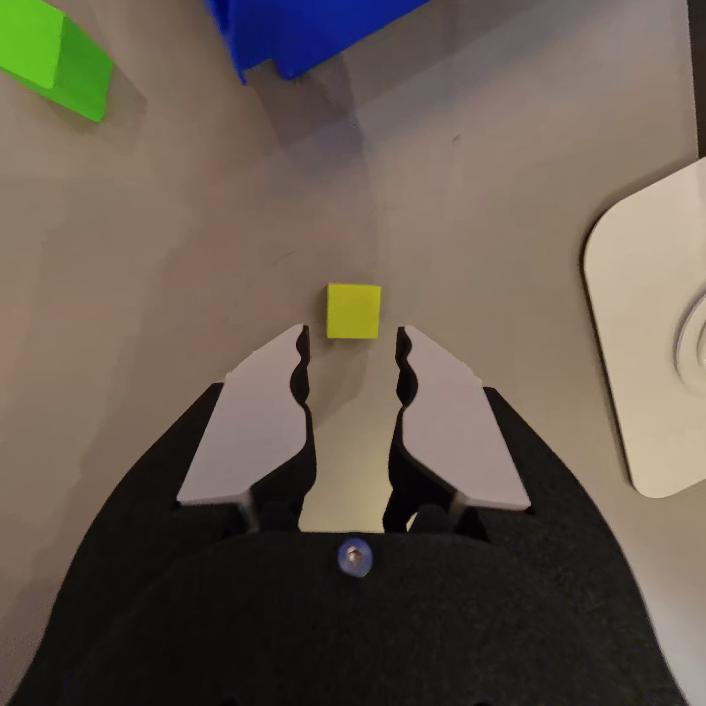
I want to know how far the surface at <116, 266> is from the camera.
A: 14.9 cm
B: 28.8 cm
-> A
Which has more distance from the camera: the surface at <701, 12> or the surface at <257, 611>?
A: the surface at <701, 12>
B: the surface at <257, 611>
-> A
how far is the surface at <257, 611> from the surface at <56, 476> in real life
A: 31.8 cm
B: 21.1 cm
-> B
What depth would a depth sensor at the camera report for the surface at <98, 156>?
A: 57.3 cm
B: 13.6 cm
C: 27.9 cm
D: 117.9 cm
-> B
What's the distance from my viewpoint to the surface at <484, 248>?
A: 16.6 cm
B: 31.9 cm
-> A
